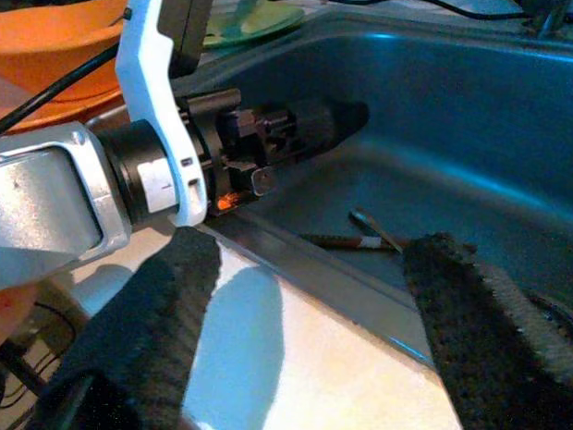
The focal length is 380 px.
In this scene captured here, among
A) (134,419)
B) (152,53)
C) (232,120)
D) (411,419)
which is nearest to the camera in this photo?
(134,419)

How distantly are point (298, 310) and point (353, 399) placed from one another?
1.65 inches

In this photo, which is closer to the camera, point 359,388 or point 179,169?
point 359,388

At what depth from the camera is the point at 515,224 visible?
43.2 centimetres

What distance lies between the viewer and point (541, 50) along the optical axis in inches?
14.79

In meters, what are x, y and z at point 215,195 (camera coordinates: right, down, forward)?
(-0.034, -0.009, 0.177)

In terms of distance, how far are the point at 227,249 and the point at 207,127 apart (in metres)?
0.06

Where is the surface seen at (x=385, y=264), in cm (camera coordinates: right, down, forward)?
(11.2, 5.5, 42.2)

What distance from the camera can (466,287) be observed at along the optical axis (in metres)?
0.08

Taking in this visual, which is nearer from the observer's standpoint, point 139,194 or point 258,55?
point 139,194

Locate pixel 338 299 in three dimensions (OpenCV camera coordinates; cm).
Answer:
(2.3, 3.7, 16.3)

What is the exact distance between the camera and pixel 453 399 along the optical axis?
0.257 ft

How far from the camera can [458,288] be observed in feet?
0.26

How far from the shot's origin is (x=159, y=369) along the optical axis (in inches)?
2.54

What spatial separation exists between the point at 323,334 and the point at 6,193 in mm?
124

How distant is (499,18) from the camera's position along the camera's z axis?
43.8cm

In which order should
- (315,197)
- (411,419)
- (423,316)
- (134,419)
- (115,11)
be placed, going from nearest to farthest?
(134,419) → (423,316) → (411,419) → (115,11) → (315,197)

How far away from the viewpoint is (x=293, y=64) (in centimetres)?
44.8

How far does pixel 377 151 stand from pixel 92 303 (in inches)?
17.16

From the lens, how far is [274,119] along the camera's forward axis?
0.19 m

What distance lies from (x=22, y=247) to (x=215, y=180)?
79mm

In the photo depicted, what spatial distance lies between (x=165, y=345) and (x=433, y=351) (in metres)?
0.06

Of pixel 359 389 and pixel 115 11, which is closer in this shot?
pixel 359 389
